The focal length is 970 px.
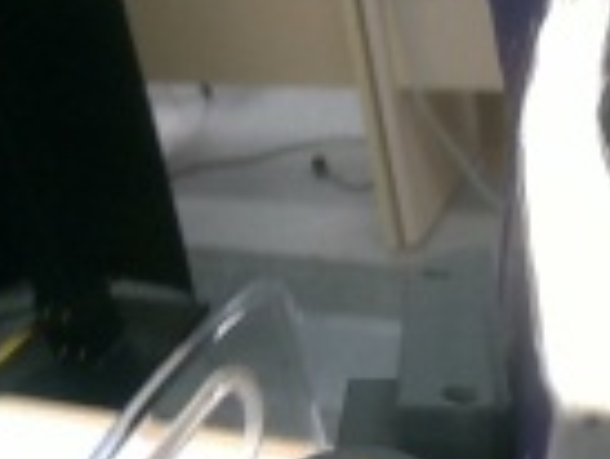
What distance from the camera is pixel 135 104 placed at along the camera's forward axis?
1.489 metres

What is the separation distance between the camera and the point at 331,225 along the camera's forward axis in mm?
1986

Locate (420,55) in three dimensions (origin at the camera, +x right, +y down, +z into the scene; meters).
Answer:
(0.202, -0.293, 1.640)

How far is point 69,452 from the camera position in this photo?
0.507 meters

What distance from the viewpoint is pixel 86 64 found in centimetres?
146.2

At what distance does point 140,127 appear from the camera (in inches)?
59.27

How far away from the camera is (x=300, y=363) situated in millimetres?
344

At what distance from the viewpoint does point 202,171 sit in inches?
91.50

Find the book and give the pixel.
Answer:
(585, 394)

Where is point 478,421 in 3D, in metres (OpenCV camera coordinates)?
(0.014, 0.016, 0.077)

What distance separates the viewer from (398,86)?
1705mm
